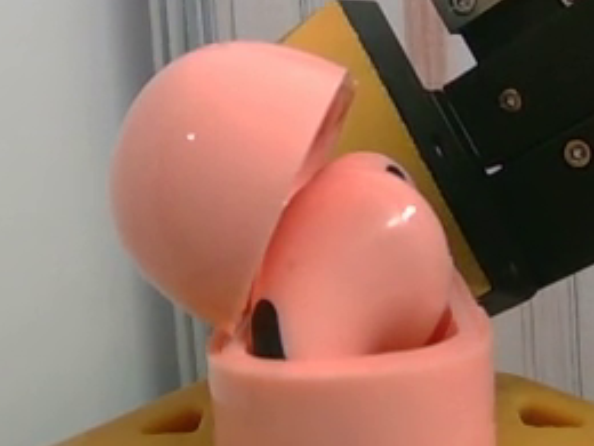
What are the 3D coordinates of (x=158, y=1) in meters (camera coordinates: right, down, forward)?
(-0.135, -0.216, 0.857)

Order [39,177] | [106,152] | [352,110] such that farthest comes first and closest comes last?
[106,152] → [39,177] → [352,110]

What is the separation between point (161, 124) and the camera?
70mm

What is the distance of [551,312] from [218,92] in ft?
2.40

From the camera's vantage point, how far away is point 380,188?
67 millimetres

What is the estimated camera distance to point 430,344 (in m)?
0.07

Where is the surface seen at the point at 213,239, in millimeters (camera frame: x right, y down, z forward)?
(-6, 1, 67)

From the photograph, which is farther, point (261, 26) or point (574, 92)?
point (261, 26)

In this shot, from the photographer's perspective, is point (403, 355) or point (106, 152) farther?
point (106, 152)

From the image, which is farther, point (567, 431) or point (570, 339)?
point (570, 339)

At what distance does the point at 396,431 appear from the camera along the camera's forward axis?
0.06 meters

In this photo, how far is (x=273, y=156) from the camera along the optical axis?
0.220 ft

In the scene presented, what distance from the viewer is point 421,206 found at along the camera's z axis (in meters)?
0.07

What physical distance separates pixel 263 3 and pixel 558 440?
2.586 ft

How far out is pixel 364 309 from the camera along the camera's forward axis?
0.209ft

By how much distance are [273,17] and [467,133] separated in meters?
0.68

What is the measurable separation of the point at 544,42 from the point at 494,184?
2.9 cm

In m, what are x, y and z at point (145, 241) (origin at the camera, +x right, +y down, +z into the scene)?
(-0.012, 0.001, 0.071)

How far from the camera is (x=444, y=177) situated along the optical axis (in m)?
0.16

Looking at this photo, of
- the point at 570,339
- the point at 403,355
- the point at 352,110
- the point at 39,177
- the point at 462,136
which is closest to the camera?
the point at 403,355

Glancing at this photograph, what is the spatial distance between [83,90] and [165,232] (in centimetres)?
81.3

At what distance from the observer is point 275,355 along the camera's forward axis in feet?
0.21
